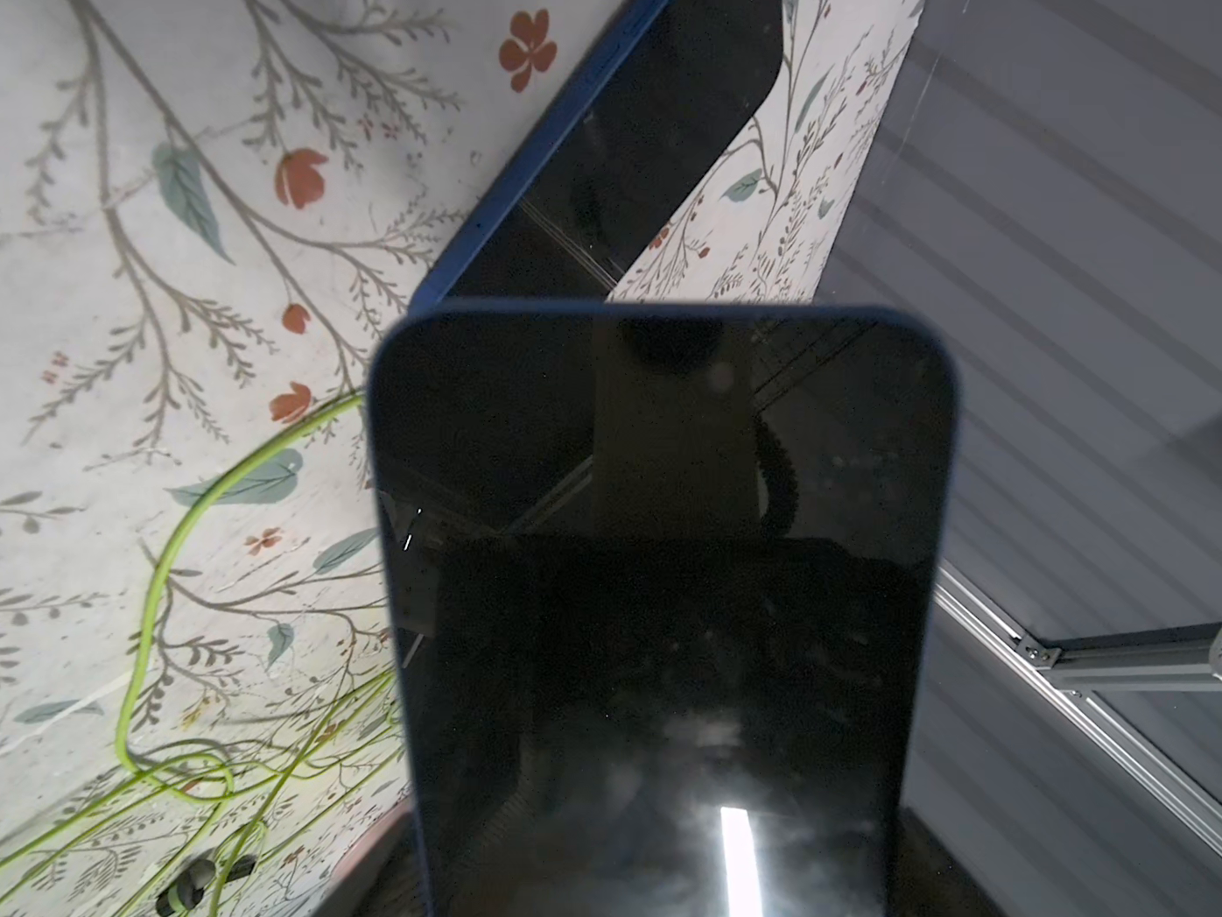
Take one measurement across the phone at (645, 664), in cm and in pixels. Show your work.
Physical span ≈ 6.8 cm
Endpoints: (401, 663), (919, 666)
Span in the image = √((919 - 401)² + (666 - 663)²) = 518 px
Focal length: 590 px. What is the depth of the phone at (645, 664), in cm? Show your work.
Depth = focal length × physical span / span in the image = 590 × 6.8 / 518 = 7.7 cm
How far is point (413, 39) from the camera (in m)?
0.12
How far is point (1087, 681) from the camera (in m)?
0.63
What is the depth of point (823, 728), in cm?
7.9
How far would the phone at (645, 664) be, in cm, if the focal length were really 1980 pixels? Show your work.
Depth = focal length × physical span / span in the image = 1980 × 6.8 / 518 = 26.0 cm
